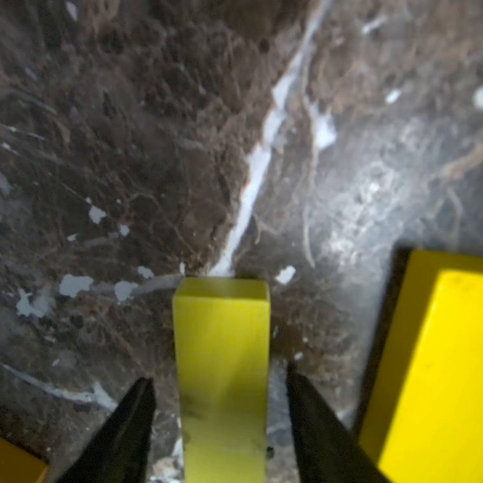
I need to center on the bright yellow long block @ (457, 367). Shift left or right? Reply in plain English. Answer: The lateral correction needed for the bright yellow long block @ (457, 367) is to the right.
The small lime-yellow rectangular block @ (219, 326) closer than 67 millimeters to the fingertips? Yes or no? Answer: yes
